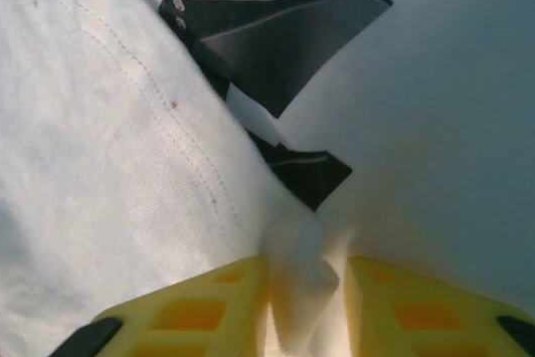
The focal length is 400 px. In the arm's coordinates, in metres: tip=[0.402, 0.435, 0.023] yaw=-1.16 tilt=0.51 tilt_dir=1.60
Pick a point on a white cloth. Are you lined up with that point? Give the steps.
White cloth: pixel (470, 110)
Going straight down, the gripper lands at: (306, 274)
Error right in the image: about 0.031 m
Error up in the image: about 0.042 m
Image right, in the arm's axes = (cos(yaw), sin(yaw)) = (cos(-1.16), sin(-1.16)) = (0.399, -0.917)
Image up, in the arm's axes = (-sin(yaw), cos(yaw)) = (0.917, 0.399)
Move = error right * image right + error up * image up = 0.031 * (0.399, -0.917) + 0.042 * (0.917, 0.399) = (0.051, -0.012) m
New position = tip + move = (0.402, 0.435) + (0.051, -0.012) = (0.453, 0.423) m
Length of the move = sqrt(0.051^2 + (-0.012)^2) = 0.052 m
Lined up (within 0.02 m)? 0.052 >= 0.02, so no
